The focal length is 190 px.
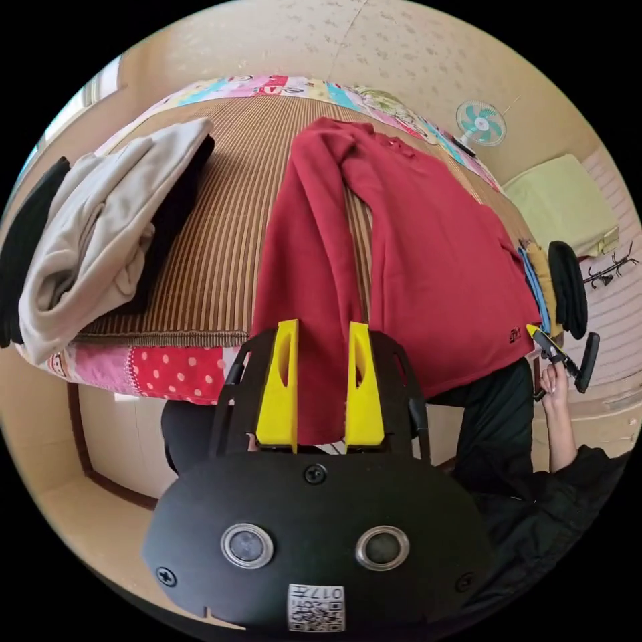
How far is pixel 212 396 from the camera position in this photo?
0.578 feet

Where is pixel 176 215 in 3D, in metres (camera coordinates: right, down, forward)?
(-0.197, -0.151, 0.178)

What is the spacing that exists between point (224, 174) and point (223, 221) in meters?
0.123

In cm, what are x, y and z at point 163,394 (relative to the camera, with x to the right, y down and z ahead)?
(-19.0, 7.8, 16.6)

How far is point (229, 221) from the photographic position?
20.8cm

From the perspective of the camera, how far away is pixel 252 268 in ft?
0.657

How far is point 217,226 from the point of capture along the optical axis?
20.3 cm

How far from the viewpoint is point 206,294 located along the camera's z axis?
0.597 ft

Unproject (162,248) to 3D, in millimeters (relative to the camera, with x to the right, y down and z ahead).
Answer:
(-202, -101, 171)

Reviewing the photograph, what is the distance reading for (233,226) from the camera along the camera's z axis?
0.207 m

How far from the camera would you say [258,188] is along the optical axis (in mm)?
231

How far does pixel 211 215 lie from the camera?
0.673 feet

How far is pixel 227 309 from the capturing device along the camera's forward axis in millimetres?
184

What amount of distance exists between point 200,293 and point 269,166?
258 millimetres

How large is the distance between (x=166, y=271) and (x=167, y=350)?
99 millimetres

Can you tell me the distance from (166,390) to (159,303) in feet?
0.331

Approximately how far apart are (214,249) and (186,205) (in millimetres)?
99
